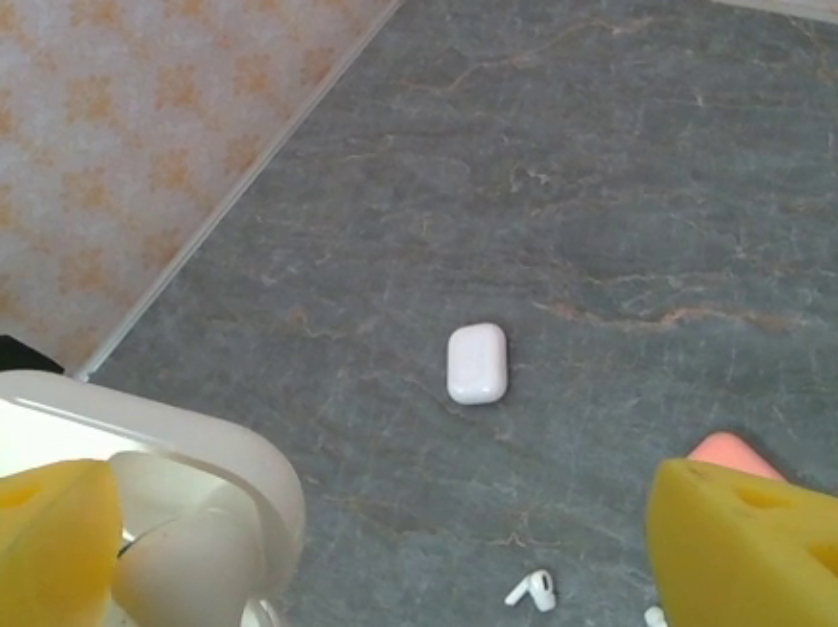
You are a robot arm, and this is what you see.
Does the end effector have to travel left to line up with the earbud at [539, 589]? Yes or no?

No.

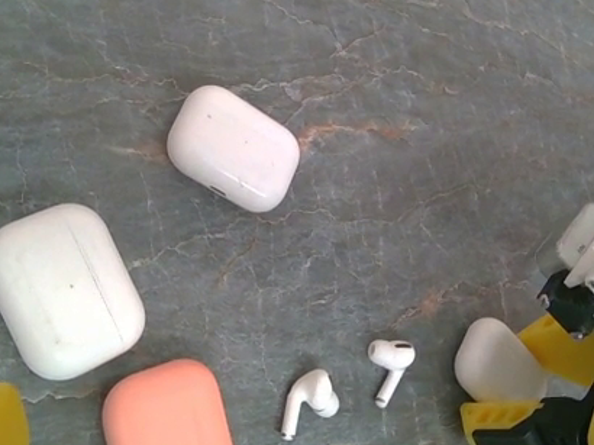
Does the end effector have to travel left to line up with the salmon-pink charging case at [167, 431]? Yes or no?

Yes.

